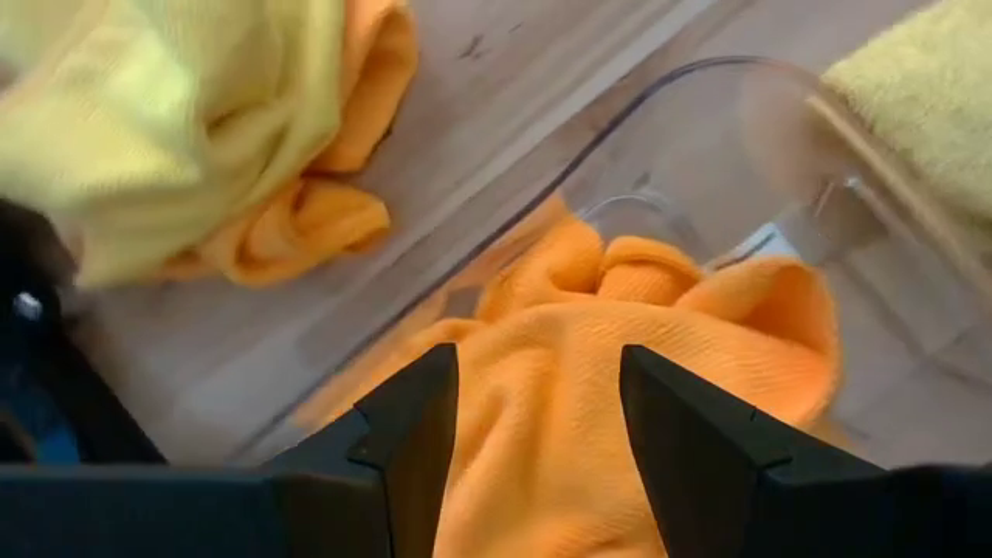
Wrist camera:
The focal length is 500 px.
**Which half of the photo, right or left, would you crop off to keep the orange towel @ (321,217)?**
Right.

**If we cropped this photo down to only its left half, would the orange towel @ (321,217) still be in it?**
Yes.

